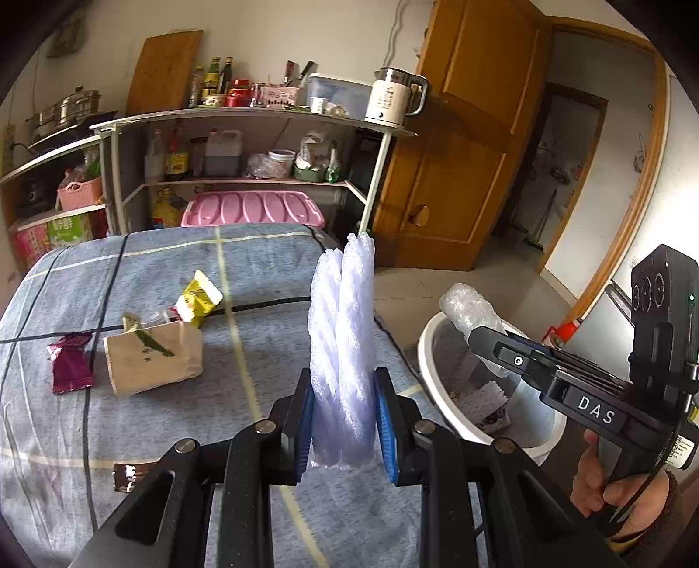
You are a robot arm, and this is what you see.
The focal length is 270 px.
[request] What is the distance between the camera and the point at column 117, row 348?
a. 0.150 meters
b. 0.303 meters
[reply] a. 0.150 meters
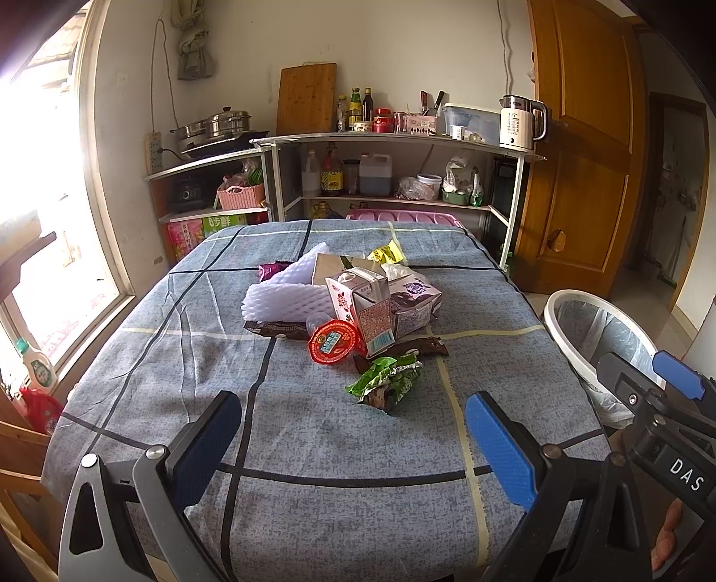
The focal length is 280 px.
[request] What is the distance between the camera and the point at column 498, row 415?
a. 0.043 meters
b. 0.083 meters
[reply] b. 0.083 meters
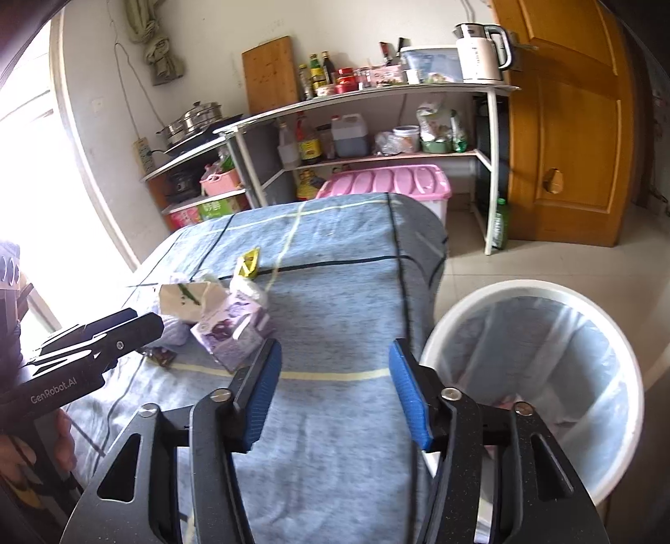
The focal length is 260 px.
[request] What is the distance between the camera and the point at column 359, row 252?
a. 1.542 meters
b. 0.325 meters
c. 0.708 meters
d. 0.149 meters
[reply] b. 0.325 meters
